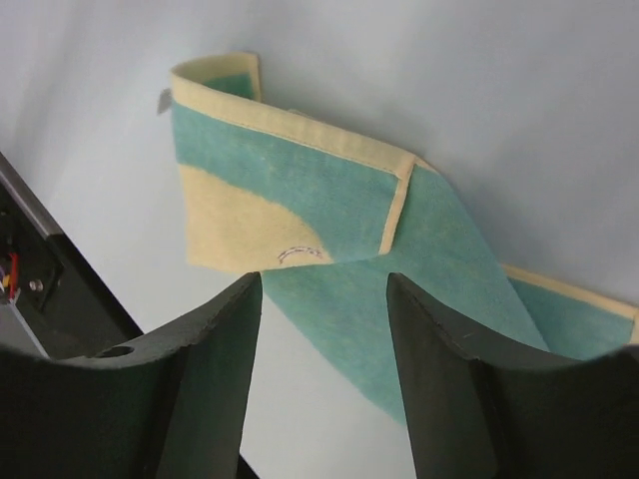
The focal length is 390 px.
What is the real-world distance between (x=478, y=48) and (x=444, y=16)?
0.102 feet

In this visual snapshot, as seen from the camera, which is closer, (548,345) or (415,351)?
(415,351)

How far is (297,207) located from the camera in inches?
10.34

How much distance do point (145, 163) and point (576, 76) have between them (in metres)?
0.357

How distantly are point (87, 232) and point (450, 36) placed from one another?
412 mm

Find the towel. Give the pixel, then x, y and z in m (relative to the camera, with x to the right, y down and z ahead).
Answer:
(339, 199), at (0.008, -0.026, 0.257)

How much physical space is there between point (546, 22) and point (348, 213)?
16.0 cm

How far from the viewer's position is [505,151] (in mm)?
229

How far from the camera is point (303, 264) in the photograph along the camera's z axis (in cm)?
27.8

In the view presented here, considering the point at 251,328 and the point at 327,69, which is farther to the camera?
the point at 327,69

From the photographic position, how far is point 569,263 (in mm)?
219

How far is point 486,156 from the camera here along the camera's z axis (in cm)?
23.4

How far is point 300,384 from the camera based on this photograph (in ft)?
1.038

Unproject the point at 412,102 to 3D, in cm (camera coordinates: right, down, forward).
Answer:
(5.7, -9.1, 25.1)

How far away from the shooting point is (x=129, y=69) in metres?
0.357

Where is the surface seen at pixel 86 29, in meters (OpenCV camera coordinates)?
(-0.247, -0.211, 0.372)

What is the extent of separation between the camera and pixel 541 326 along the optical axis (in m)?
0.228

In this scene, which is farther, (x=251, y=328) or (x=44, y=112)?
(x=44, y=112)
